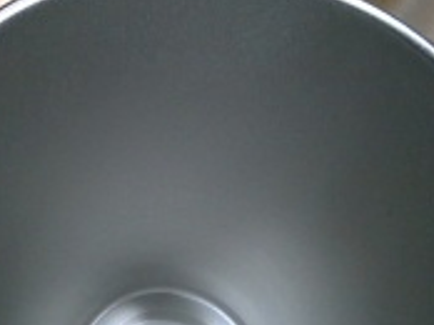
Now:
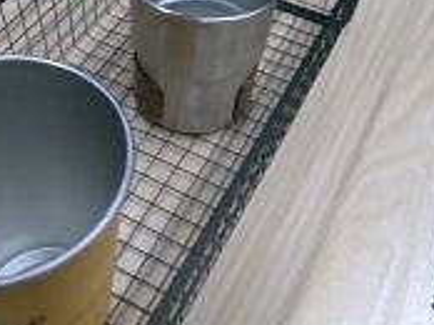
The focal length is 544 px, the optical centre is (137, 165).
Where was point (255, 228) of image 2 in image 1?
hidden
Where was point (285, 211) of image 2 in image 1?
out of view
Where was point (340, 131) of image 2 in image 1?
out of view
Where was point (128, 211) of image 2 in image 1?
hidden
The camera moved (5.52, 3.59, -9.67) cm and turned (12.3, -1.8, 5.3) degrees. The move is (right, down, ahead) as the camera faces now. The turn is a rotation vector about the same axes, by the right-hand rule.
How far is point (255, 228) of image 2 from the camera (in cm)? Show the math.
In image 1: hidden, so can't triangulate
Depth by eye ≈ 27.4 cm
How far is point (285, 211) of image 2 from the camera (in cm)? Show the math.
In image 1: out of view, so can't triangulate
Depth by eye ≈ 28.0 cm
